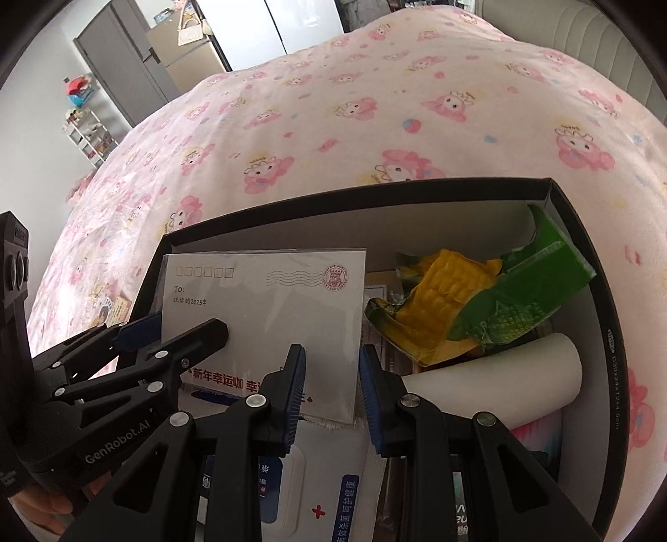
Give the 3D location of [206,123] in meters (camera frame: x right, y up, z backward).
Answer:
(-0.310, 0.409, -0.499)

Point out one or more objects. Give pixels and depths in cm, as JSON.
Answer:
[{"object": "white envelope", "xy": [267, 309], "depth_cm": 13.9}, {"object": "black box", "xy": [334, 196], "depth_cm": 14.6}, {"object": "white roll", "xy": [521, 375], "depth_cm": 8.7}]

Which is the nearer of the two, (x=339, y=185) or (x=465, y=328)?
(x=465, y=328)

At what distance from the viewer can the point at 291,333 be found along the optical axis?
0.132 metres

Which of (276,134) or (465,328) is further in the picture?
(276,134)

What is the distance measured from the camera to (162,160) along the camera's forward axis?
48.7 centimetres

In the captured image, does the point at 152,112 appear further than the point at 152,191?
Yes

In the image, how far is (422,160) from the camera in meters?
0.258

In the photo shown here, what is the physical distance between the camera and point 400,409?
2.82 inches

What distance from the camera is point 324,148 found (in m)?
0.322

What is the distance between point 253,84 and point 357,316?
77.9 cm

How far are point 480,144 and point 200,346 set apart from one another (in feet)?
1.056

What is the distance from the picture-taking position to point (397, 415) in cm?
7.2

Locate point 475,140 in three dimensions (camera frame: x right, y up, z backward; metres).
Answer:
(0.168, 0.168, -0.227)

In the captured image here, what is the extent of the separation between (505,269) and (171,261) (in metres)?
0.222

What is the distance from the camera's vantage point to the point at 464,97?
10.03 inches

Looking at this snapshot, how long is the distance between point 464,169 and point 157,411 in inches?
12.13

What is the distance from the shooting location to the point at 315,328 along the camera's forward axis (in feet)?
0.420
